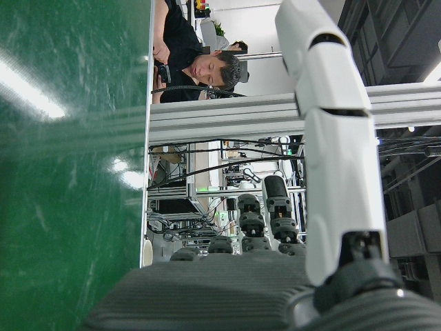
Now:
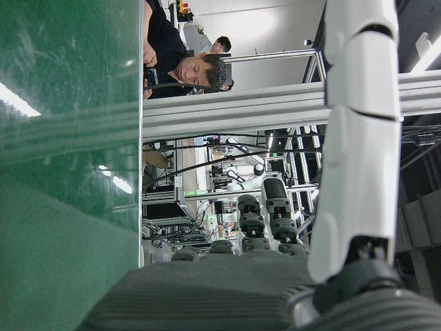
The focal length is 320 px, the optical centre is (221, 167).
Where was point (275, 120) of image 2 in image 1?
[282, 127]
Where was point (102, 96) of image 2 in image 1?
[103, 109]
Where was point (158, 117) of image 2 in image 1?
[165, 121]
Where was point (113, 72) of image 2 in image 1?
[116, 84]
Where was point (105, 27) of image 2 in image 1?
[109, 41]
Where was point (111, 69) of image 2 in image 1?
[115, 82]
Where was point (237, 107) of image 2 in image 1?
[243, 113]
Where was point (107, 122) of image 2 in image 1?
[108, 135]
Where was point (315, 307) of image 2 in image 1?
on the gripper
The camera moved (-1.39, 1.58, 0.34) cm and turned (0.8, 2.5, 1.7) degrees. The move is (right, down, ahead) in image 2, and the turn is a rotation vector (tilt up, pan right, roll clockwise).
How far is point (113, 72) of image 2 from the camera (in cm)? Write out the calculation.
Same point in image 1: (116, 84)
Lens distortion: small
With the camera's turn undone = (116, 84) rotated by (-0.8, -2.5, -1.7) degrees = (98, 91)
Shift in y = 91 − 72 = 19 px
Pixels from centre = 91 − 167 = -76 px
Depth = (focal length × move down − pixels from centre × move ahead) ÷ shift = (320 × 1.58 − (-76) × 0.34) ÷ 19 = (505.6 − (-25.84)) ÷ 19 = 531.44 ÷ 19 = 28.0 cm
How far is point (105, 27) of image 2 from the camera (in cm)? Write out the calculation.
Same point in image 1: (109, 41)
Lens distortion: small
With the camera's turn undone = (109, 41) rotated by (-0.8, -2.5, -1.7) degrees = (90, 48)
Shift in y = 48 − 27 = 21 px
Pixels from centre = 48 − 167 = -119 px
Depth = (focal length × move down − pixels from centre × move ahead) ÷ shift = (320 × 1.58 − (-119) × 0.34) ÷ 21 = (505.6 − (-40.46)) ÷ 21 = 546.06 ÷ 21 = 26.0 cm
